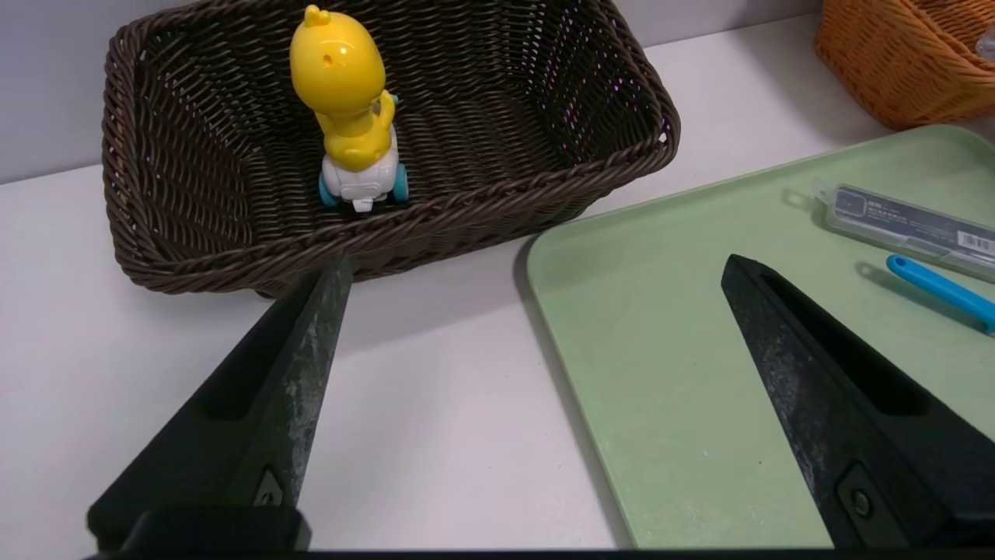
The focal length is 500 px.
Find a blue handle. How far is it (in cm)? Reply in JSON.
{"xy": [940, 292], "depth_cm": 31.8}
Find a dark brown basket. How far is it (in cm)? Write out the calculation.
Position in the image: (621, 155)
Edge pixels: (102, 148), (677, 148)
Span in pixels = 677 - 102 = 575 px
Real span ≈ 30.4 cm
Depth = focal length × real span / span in pixels = 500 × 30.4 / 575 = 26.4 cm
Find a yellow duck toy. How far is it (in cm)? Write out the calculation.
Position in the image: (347, 117)
Edge pixels: (315, 115), (387, 91)
Span in pixels = √((387 - 315)² + (115 - 91)²) = 76 px
Real span ≈ 4.4 cm
Depth = focal length × real span / span in pixels = 500 × 4.4 / 76 = 28.9 cm
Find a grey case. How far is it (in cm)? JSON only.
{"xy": [909, 225], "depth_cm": 34.3}
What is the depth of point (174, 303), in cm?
33.3
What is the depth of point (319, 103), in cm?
27.7
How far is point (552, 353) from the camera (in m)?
0.317
